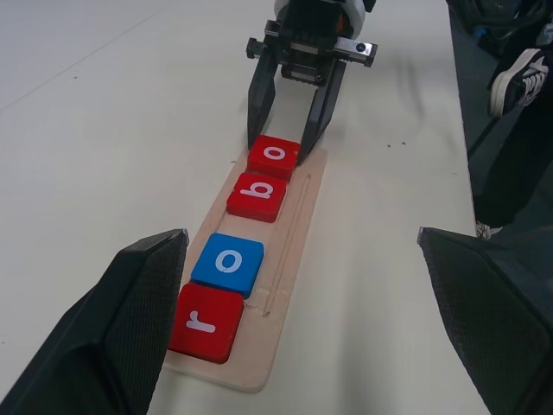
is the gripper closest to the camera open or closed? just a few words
it's open
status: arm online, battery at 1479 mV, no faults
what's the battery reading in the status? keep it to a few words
1479 mV
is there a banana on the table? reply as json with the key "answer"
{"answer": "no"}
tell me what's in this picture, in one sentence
a wooden tray holding red and blue letter blocks sits on a pale table, with another robot gripper at its far end and two dark gripper fingers in the foreground.
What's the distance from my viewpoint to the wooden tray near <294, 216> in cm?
20.9
